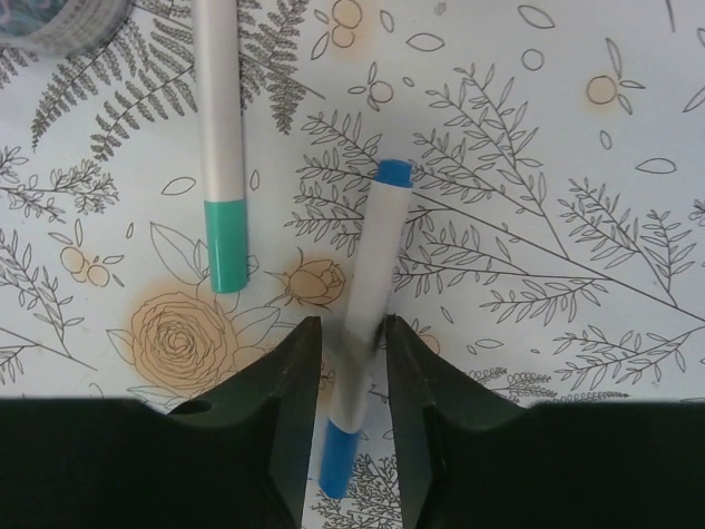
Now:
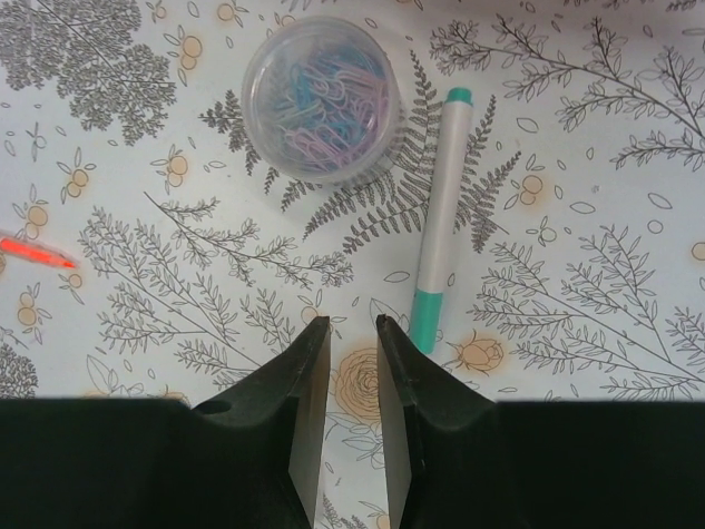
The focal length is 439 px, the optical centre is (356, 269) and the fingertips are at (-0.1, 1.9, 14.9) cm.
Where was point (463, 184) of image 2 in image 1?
[245, 26]
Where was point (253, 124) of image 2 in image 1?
out of view
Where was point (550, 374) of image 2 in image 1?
[412, 297]
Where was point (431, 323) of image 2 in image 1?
[238, 249]
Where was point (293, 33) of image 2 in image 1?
out of view
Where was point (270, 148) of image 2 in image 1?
out of view
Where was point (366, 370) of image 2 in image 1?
[167, 325]
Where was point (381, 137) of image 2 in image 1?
out of view
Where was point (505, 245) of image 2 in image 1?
[321, 117]
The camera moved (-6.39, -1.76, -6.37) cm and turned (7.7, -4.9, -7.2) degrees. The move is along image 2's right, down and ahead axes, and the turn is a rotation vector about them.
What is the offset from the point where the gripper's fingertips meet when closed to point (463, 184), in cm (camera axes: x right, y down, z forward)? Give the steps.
Same point in image 1: (245, 26)
Lens distortion: small
Corrected for the turn = (245, 26) rotated by (-7.7, 4.9, 7.2) degrees = (315, 92)
Shift in x = 315 - 463 = -148 px
Pixels from centre = 315 - 356 = -41 px
Depth = (focal length * move right - pixels from centre * move ahead) / shift = (439 * (-6.39) - (-41) * (-6.37)) / (-148) = (-2805.21 - 261.17) / (-148) = -3066.38 / (-148) = 20.7 cm
Right of the camera = (x - centre x) * depth / focal length = (463 - 356) * 20.7 / 439 = 5.0 cm
Down from the camera = (y - centre y) * depth / focal length = (184 - 269) * 20.7 / 439 = -4.0 cm
Offset = (right, down, depth) - fingertips = (5.0, -4.0, 20.7) - (-0.1, 1.9, 14.9) = (5.1, -5.9, 5.8) cm
Between the fingers? no
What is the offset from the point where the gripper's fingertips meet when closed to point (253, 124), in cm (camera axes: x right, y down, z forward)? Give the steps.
Same point in image 1: out of view, so can't triangulate
Estimated depth ≈ 16.7 cm
Right of the camera = (x - centre x) * depth / focal length = (253 - 356) * 16.7 / 439 = -3.9 cm
Down from the camera = (y - centre y) * depth / focal length = (124 - 269) * 16.7 / 439 = -5.5 cm
Offset = (right, down, depth) - fingertips = (-3.9, -5.5, 16.7) - (-0.1, 1.9, 14.9) = (-3.8, -7.4, 1.8) cm
Between the fingers? no
